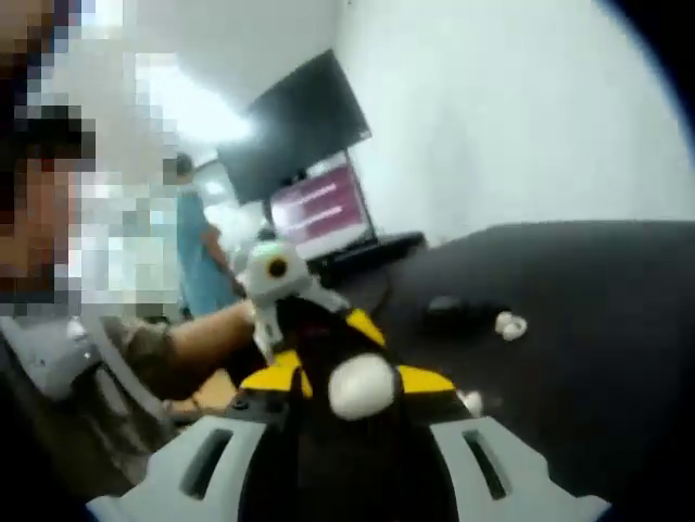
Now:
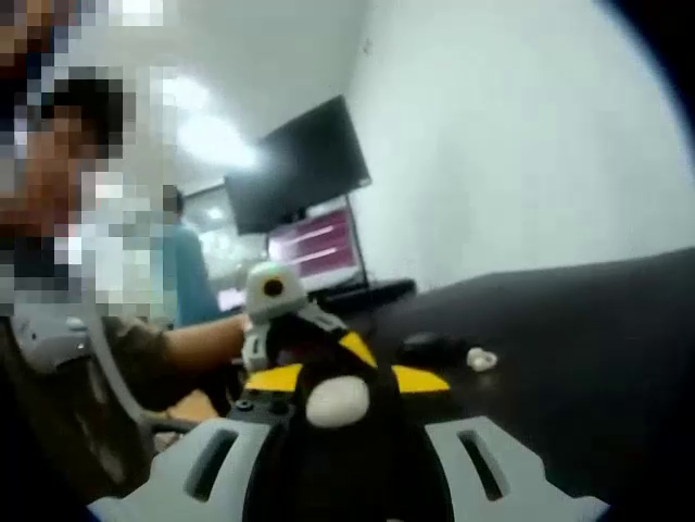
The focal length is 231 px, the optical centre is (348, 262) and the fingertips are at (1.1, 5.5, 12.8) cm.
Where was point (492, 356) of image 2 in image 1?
[521, 322]
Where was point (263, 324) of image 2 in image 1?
[268, 308]
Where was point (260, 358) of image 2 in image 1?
[272, 340]
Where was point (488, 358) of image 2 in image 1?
[517, 324]
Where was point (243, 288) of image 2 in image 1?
[246, 271]
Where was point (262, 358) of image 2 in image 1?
[275, 340]
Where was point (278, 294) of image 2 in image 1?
[281, 274]
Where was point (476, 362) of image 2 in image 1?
[506, 329]
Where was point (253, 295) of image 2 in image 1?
[256, 278]
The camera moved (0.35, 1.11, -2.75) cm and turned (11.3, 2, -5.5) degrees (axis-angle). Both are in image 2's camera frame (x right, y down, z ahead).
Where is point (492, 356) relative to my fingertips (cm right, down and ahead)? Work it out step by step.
In image 1: (521, 322)
Lens distortion: large, but it mostly cancels out here
Corrected for the turn = (521, 322) rotated by (-11.3, -2, 5.5) degrees = (513, 389)
Disparity in y = 389 − 356 = 33 px
Pixels from centre = 389 − 262 = 127 px
Depth = (focal length × move down − pixels from centre × move ahead) ÷ disparity = (231 × 1.11 − 127 × (-2.75)) ÷ 33 = (256.41 − (-349.25)) ÷ 33 = 605.66 ÷ 33 = 18.4 cm
Right of the camera ≈ 14.5 cm
Down from the camera ≈ 9.5 cm
From the fingertips = (right, down, depth) − fingertips = (14.5, 9.5, 18.4) − (1.1, 5.5, 12.8) = (13.4, 4.0, 5.6) cm
Between the fingers? no
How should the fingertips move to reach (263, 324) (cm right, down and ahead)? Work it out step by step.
In image 1: (268, 308)
Lens distortion: too large to triangulate
Estimated depth ≈ 25.4 cm
Right of the camera ≈ -10.1 cm
Down from the camera ≈ 7.4 cm
From the fingertips = (right, down, depth) − fingertips = (-10.1, 7.4, 25.4) − (1.1, 5.5, 12.8) = (-11.2, 1.9, 12.6) cm
Between the fingers? no
